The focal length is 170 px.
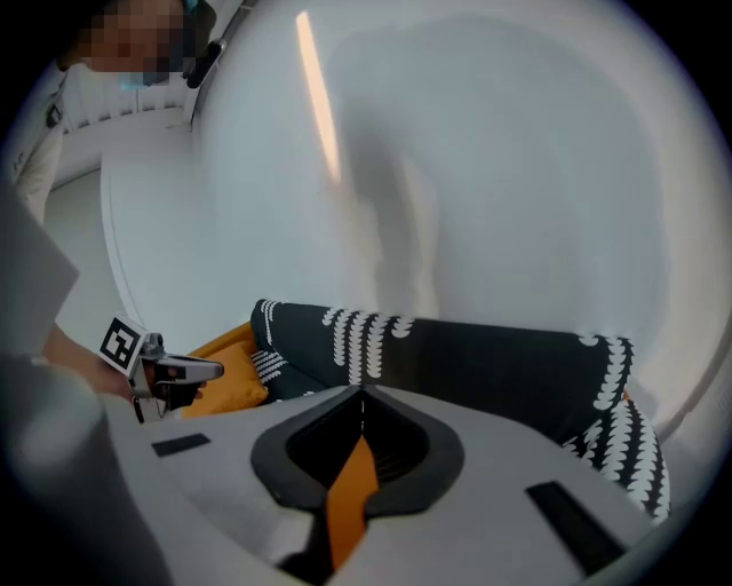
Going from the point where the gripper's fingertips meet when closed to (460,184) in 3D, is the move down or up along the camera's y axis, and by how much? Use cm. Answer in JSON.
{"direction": "up", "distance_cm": 24.2}

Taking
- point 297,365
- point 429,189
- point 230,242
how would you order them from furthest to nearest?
point 230,242
point 297,365
point 429,189

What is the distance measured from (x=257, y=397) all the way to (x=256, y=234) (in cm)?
70.9

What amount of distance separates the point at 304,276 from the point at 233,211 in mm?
733

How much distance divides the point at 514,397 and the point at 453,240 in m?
0.317

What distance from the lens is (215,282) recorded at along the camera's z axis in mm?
1344

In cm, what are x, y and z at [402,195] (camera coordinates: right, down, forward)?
(6.8, -19.9, 30.5)

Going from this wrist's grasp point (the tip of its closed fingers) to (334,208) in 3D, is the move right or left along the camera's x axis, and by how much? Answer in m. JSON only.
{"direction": "left", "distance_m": 0.077}

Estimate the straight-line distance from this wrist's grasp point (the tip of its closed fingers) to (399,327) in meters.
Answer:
0.295

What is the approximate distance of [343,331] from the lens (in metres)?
0.488

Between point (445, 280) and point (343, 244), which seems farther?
point (343, 244)

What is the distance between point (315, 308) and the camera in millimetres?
613

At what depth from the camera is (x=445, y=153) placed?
0.747ft

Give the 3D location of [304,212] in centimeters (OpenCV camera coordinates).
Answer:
(-19.0, -25.9, 47.8)

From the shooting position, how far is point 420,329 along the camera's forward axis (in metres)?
0.365

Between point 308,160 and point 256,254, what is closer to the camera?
point 308,160

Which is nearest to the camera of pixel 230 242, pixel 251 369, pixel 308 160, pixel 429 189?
pixel 429 189

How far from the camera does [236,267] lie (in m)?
1.091

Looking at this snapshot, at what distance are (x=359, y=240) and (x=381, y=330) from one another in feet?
0.734

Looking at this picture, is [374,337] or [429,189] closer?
[429,189]

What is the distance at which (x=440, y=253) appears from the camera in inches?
12.22

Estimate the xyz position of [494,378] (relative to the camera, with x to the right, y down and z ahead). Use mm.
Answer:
(236, 150, 261)

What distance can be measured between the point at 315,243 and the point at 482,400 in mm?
582

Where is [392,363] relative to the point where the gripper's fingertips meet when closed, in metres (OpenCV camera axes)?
(0.068, 0.103, 0.286)

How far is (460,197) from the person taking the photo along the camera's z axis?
0.814 feet

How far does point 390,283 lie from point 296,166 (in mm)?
442

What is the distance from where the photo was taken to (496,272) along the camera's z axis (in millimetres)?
261
